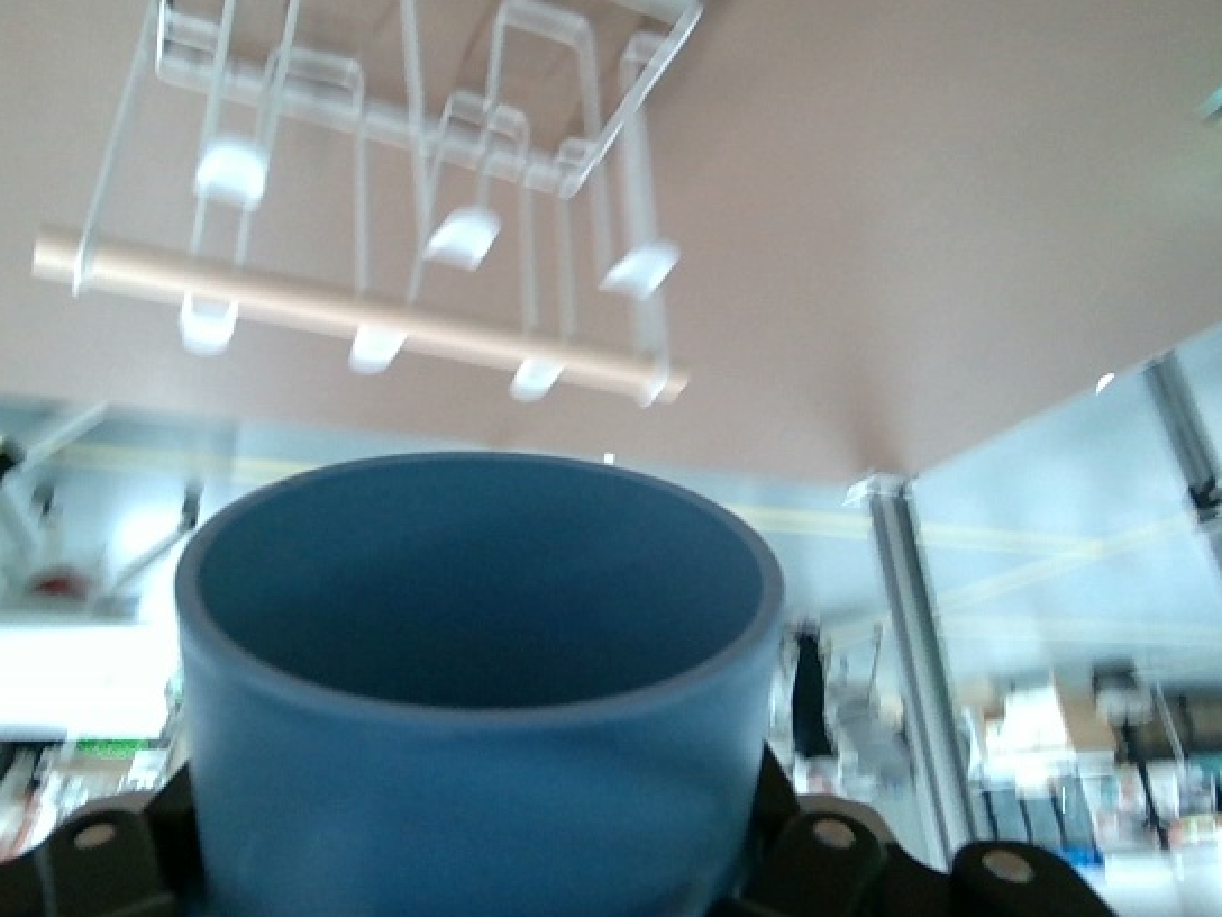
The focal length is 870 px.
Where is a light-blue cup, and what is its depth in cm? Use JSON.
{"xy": [479, 677], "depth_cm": 14.8}
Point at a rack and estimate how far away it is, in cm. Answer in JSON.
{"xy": [398, 113], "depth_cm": 45.7}
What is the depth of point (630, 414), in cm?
81.2
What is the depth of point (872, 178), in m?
0.524
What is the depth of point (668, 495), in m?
0.128
